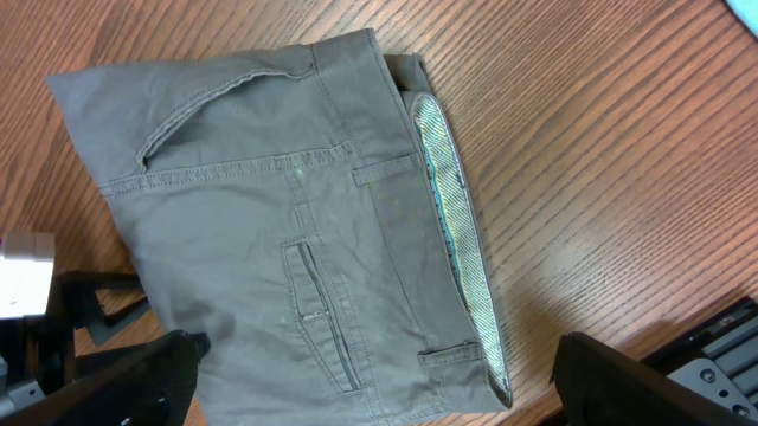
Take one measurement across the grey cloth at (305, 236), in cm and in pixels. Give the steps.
Physical size ≈ 25.1 cm
Edge pixels: (139, 275), (434, 206)
Size in the image = sqrt((434 - 139)^2 + (275 - 206)^2) = 303 px
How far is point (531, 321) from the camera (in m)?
0.308
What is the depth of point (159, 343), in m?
0.082
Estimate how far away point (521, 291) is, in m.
0.303
